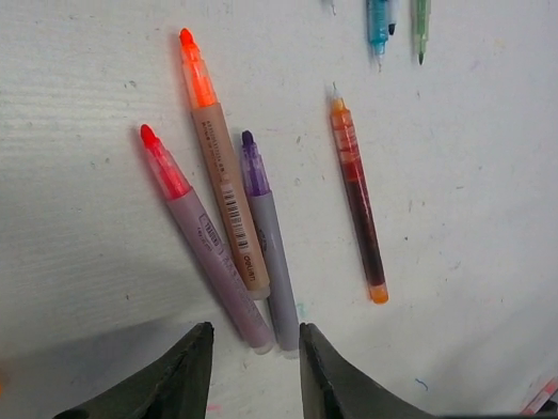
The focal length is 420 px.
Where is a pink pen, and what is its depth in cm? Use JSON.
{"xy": [190, 214], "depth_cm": 14.9}
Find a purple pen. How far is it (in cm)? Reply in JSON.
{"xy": [260, 198], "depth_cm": 17.0}
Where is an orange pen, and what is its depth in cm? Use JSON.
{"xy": [206, 109], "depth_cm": 14.9}
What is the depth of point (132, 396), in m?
0.08
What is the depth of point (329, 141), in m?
0.20
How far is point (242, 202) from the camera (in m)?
0.16
